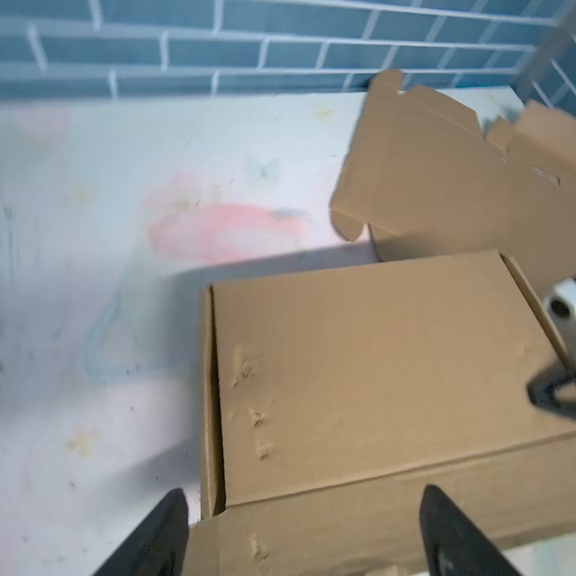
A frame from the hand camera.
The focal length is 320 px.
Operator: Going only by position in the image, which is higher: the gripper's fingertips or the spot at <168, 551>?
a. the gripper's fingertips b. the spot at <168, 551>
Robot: a
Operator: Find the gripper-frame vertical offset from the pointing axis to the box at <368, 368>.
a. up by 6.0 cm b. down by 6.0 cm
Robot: b
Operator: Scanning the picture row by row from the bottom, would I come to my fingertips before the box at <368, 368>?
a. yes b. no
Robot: a
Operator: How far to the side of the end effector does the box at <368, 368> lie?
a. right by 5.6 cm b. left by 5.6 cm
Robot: a
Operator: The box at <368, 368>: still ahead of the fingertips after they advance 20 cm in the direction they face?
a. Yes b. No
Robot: b
